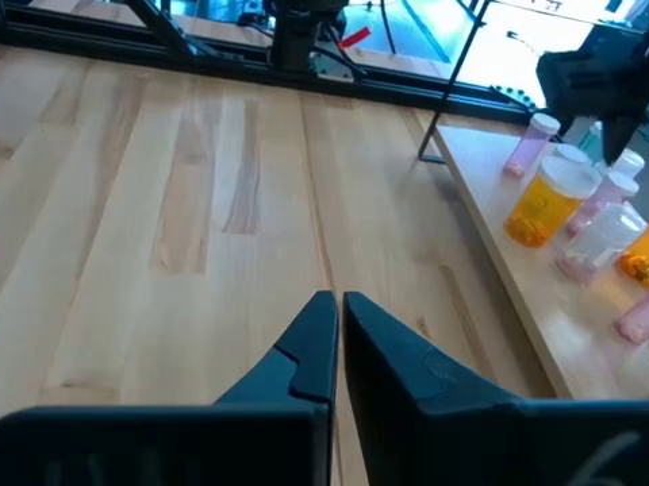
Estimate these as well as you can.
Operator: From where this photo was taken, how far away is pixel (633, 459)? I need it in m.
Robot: 0.038 metres, roughly.
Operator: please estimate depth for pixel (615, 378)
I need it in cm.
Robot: Depth: 30.2 centimetres.
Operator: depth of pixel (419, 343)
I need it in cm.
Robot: About 7.8 centimetres.
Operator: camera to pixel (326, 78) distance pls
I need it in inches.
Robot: Somewhere near 22.9 inches.
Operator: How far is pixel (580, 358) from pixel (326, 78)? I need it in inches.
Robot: Somewhere around 17.3 inches.
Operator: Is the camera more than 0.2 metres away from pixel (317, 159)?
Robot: yep
